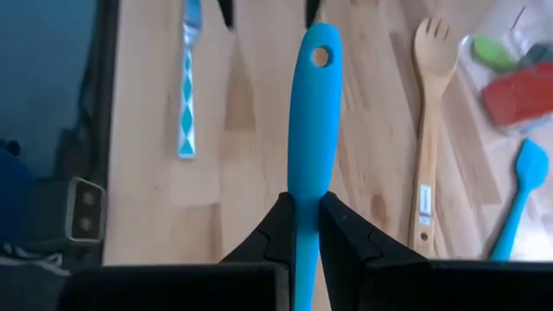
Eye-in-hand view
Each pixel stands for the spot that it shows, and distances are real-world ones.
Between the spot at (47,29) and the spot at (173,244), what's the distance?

245 millimeters.

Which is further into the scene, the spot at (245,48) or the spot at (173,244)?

The spot at (245,48).

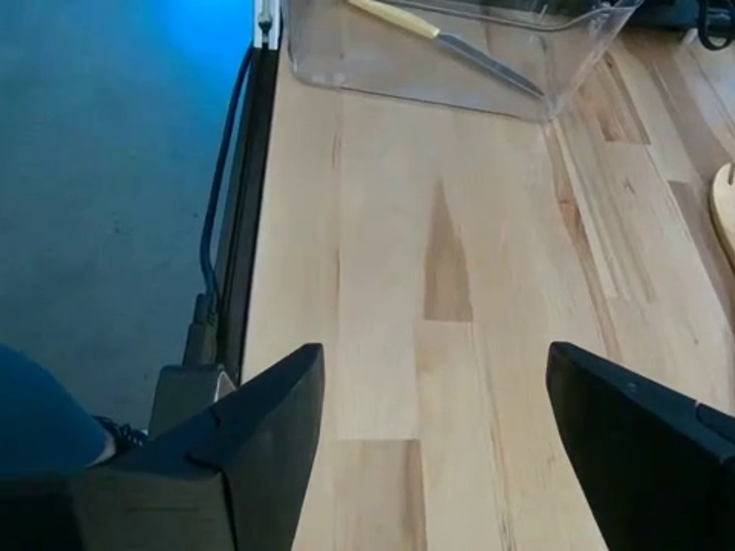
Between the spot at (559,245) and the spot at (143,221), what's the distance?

1173 millimeters.

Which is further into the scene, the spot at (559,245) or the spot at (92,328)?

The spot at (92,328).

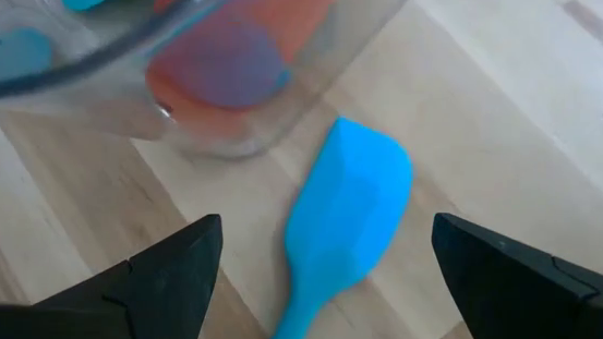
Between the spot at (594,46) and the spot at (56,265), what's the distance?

242 millimeters.

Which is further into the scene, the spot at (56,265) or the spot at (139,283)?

The spot at (56,265).

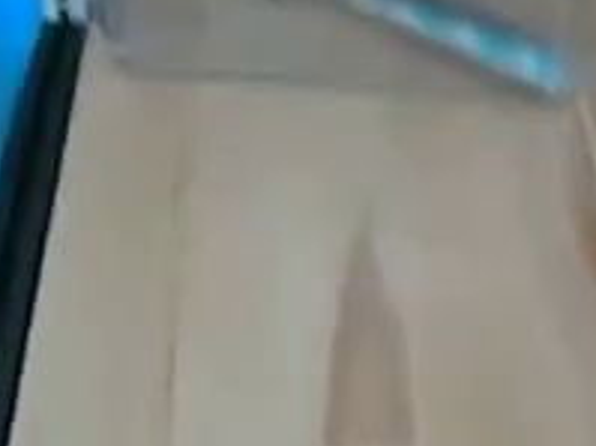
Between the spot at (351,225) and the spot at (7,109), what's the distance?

169 millimeters.

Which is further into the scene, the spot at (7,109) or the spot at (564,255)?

The spot at (7,109).

